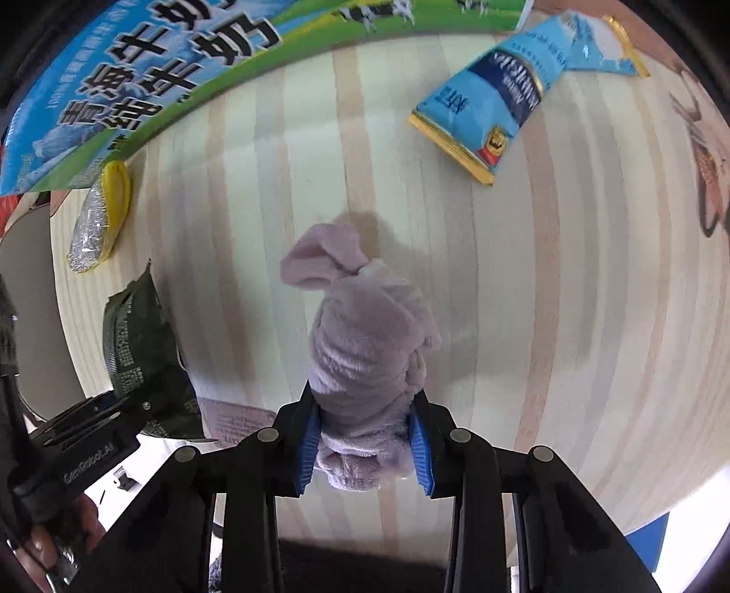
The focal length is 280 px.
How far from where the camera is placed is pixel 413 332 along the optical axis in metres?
0.101

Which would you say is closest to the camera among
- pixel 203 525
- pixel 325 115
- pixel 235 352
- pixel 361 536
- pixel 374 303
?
pixel 203 525

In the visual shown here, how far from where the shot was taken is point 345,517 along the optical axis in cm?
21.8

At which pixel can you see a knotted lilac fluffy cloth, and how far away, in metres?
(365,342), 0.096 metres

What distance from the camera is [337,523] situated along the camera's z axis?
224mm

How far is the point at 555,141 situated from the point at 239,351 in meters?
0.244

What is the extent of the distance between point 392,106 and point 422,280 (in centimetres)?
9.9

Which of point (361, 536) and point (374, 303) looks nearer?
point (374, 303)

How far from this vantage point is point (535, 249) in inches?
5.03

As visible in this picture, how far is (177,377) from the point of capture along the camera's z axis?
0.543 ft

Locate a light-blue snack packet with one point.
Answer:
(497,96)

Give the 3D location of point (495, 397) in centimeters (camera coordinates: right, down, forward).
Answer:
(8.2, 5.5, 15.4)

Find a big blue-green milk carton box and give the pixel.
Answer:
[137, 82]

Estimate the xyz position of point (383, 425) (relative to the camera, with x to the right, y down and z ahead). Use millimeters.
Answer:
(8, 45, 101)

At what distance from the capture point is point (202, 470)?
0.209 feet

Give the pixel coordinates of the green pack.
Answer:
(137, 351)

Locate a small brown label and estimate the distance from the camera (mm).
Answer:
(233, 418), 210 mm

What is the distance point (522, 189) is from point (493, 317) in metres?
0.072

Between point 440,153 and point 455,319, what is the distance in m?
0.090

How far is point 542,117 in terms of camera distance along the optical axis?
0.106 metres

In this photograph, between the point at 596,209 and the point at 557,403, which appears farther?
the point at 557,403

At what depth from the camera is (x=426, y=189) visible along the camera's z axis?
0.134 m
